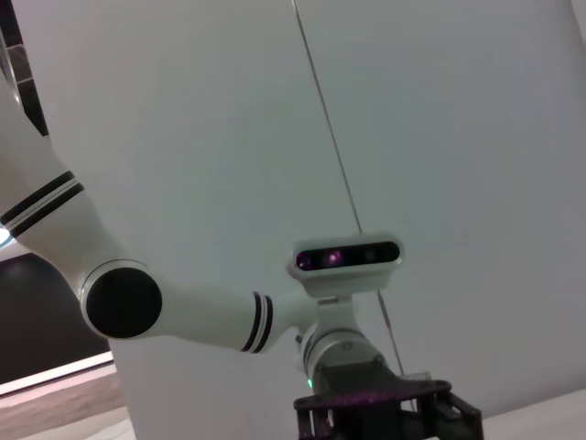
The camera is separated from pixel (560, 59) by 32 inches.
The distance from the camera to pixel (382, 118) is 32 inches.
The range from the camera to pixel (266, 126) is 32 inches.
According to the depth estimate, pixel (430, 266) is 32 inches from the camera.
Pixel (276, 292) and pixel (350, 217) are 6 inches apart.
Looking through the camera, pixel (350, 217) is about 32 inches away.
